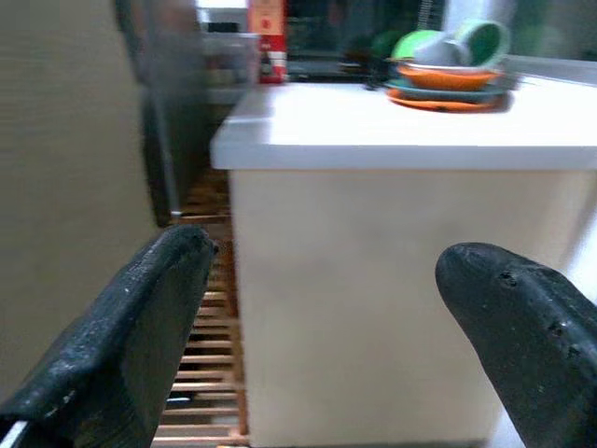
How far away does point 570,371 sit from the point where this was shot? Answer: 6.1 cm.
In this image, which is closer: point 268,289 or point 227,17? Answer: Point 268,289.
What's the spatial distance between point 458,288 and point 570,371? Answer: 3.4 cm.
Of the two, point 458,288 and point 547,371, which one is farther back? Answer: Point 458,288.
What's the range from the camera to point 583,178? Answer: 51.4 cm.
how about point 559,403, is it farther than 3.4 cm from the camera
(yes/no) Answer: Yes.
If you stretched a string from point 547,371 straight to point 268,289, how long would it be? Answer: 54.5 cm.
What's the 3D distance point 583,178 to point 559,403? Answer: 57.4 cm.
